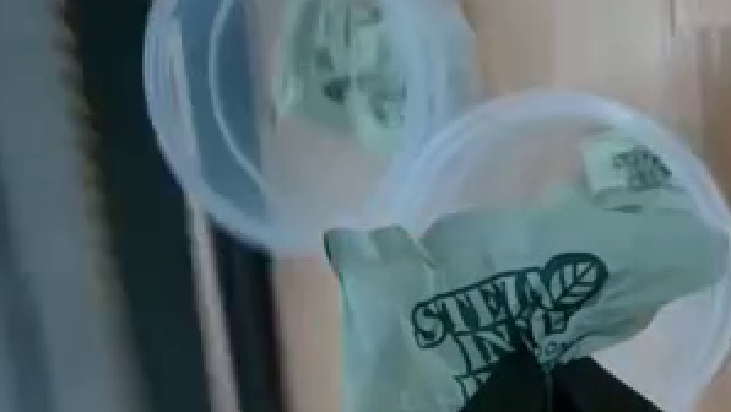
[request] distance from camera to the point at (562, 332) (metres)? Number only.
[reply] 0.107
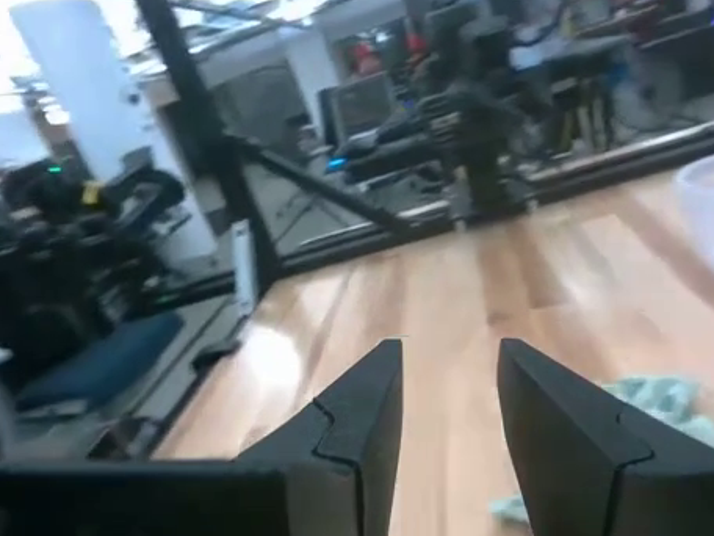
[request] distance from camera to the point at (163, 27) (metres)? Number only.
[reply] 0.698
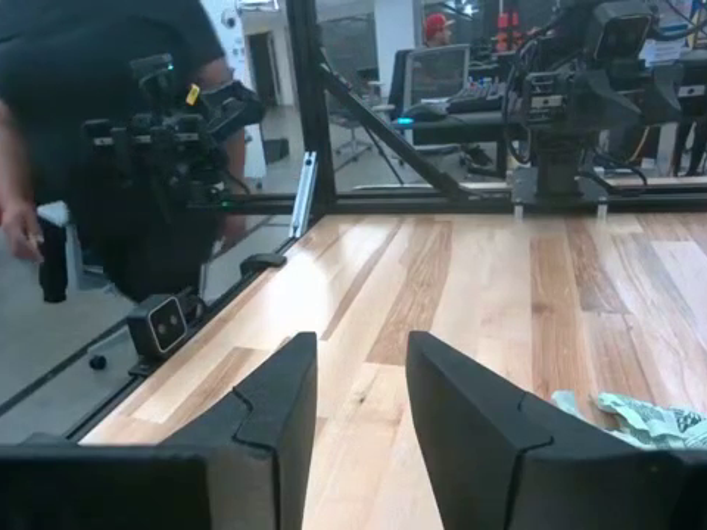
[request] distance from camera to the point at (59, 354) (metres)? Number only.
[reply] 1.928
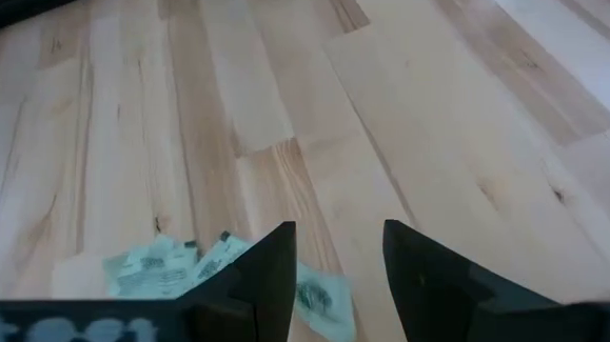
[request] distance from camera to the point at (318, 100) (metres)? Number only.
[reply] 0.245
